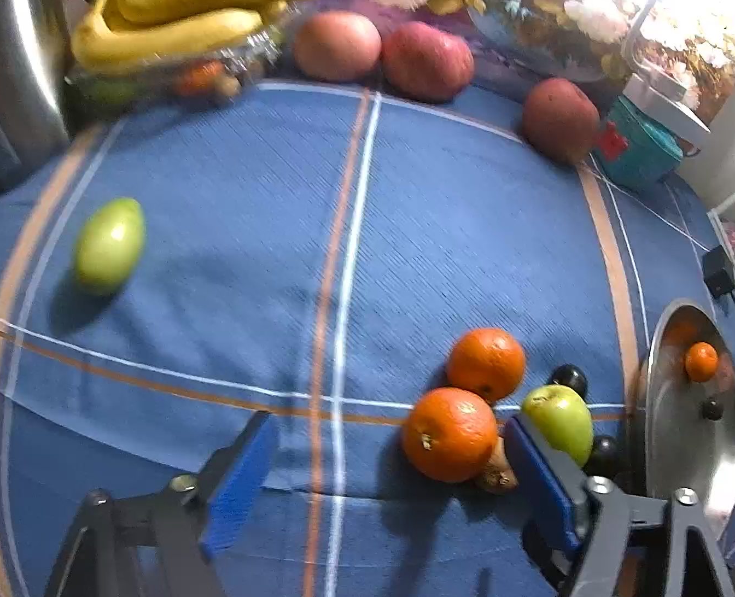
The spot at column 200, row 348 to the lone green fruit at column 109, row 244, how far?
7 cm.
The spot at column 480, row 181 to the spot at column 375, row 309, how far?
13 cm.
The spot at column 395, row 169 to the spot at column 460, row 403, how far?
15 cm.
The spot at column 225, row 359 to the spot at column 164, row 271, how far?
6 cm.
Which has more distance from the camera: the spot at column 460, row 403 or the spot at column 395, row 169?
The spot at column 395, row 169.
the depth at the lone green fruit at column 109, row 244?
12 cm.
